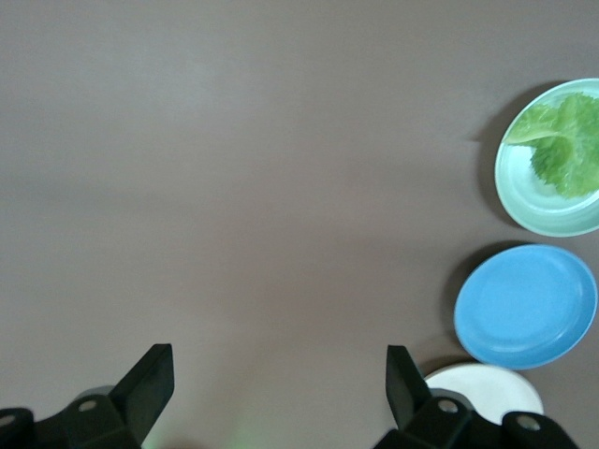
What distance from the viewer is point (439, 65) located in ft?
1.497

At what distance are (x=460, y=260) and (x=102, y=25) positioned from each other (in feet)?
1.890

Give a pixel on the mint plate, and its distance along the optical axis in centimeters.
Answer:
(547, 210), 49.0 centimeters

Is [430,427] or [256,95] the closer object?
[430,427]

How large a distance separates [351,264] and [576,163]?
0.313 meters

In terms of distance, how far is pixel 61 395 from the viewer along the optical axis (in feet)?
2.032

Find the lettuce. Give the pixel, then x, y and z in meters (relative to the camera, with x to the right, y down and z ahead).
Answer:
[565,140], at (0.328, -0.110, 0.448)

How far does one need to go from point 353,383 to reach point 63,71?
62.1 cm

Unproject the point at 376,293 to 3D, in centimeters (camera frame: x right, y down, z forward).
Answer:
(11.1, 9.7, 54.4)

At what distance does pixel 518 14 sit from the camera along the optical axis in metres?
0.438

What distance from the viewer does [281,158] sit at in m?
0.495

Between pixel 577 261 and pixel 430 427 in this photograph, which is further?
pixel 577 261

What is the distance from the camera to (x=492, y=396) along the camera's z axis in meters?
0.576

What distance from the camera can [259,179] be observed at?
1.651ft

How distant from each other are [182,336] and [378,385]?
0.328m

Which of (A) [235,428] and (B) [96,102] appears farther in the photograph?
(A) [235,428]

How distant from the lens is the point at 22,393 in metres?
0.621

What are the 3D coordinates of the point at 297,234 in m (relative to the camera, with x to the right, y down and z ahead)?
(-0.008, 0.008, 0.523)

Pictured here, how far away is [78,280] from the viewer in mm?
557
